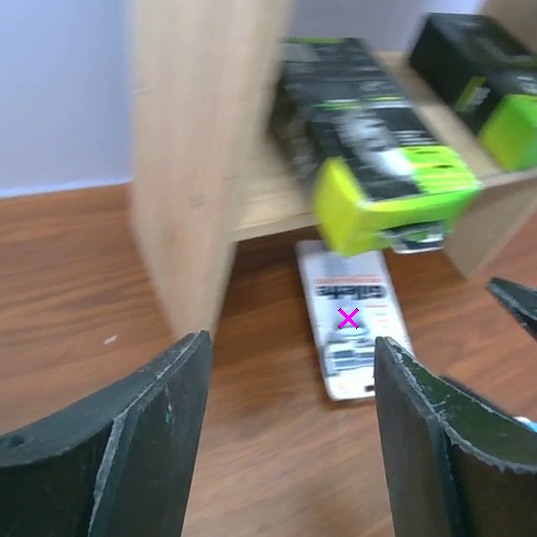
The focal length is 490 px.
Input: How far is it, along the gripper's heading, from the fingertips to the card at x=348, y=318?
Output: 23.8cm.
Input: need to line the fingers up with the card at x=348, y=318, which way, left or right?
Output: Right.
